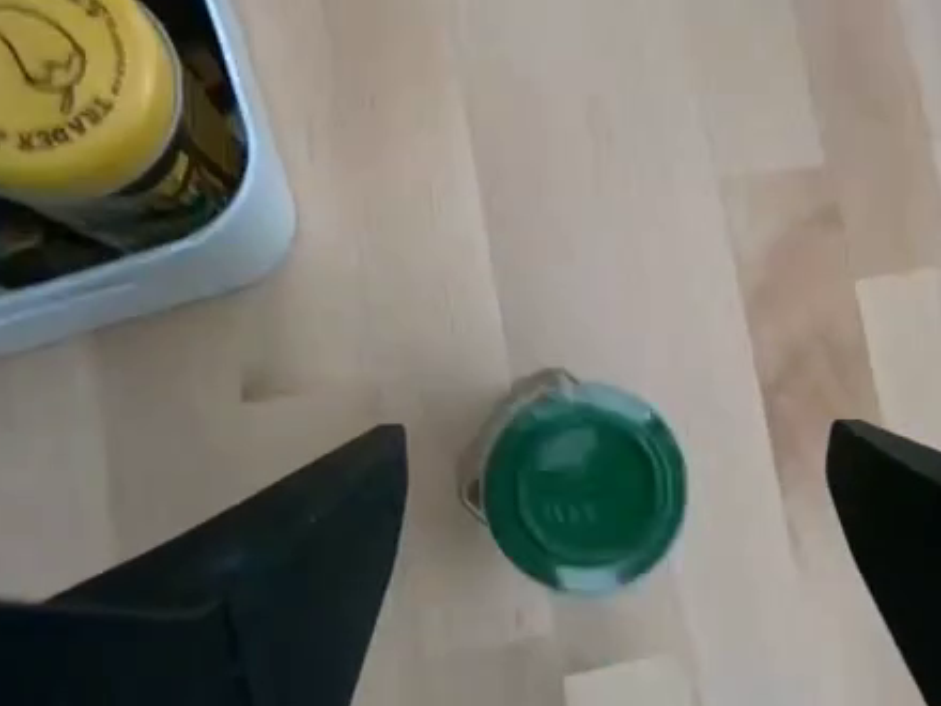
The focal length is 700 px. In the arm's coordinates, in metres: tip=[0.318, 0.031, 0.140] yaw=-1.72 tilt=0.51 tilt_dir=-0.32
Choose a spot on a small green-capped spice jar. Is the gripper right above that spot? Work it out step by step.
Small green-capped spice jar: pixel (574, 463)
Going straight down, the gripper lands at: (577, 453)
Offset right in the image: about -0.001 m
Offset up in the image: about -0.001 m
Image right, in the arm's axes = (cos(yaw), sin(yaw)) = (cos(-1.72), sin(-1.72)) = (-0.149, -0.989)
Image up, in the arm's axes = (-sin(yaw), cos(yaw)) = (0.989, -0.149)
Move = offset right * image right + offset up * image up = -0.001 * (-0.149, -0.989) + (-0.001) * (0.989, -0.149) = (-0.001, 0.001) m
New position = tip + move = (0.318, 0.031) + (-0.001, 0.001) = (0.317, 0.032) m
Length of the move = sqrt((-0.001)^2 + 0.001^2) = 0.001 m
Lined up (within 0.02 m)? 0.001 < 0.02, so yes
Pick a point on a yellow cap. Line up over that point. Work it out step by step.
Yellow cap: pixel (37, 60)
Going straight down, the gripper lands at: (577, 453)
Offset right in the image: about -0.108 m
Offset up in the image: about 0.077 m
Image right, in the arm's axes = (cos(yaw), sin(yaw)) = (cos(-1.72), sin(-1.72)) = (-0.149, -0.989)
Image up, in the arm's axes = (-sin(yaw), cos(yaw)) = (0.989, -0.149)
Move = offset right * image right + offset up * image up = -0.108 * (-0.149, -0.989) + 0.077 * (0.989, -0.149) = (0.092, 0.095) m
New position = tip + move = (0.318, 0.031) + (0.092, 0.095) = (0.410, 0.126) m
Length of the move = sqrt(0.092^2 + 0.095^2) = 0.132 m
Lined up to begin with (within 0.02 m)? 0.132 >= 0.02, so no
